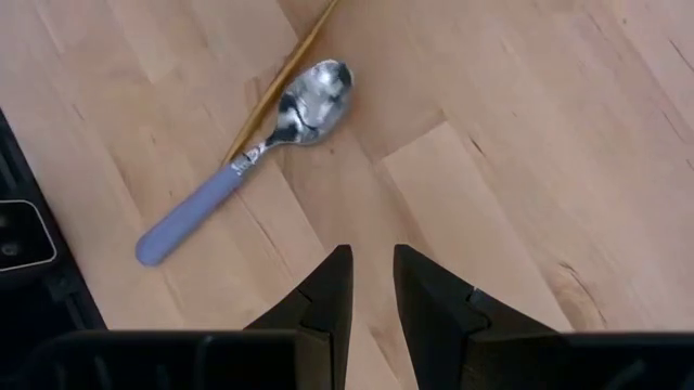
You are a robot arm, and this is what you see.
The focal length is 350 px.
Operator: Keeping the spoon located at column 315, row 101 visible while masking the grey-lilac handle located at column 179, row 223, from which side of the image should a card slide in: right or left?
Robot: left
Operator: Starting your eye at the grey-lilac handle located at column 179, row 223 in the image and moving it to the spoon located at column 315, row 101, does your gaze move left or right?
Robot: right
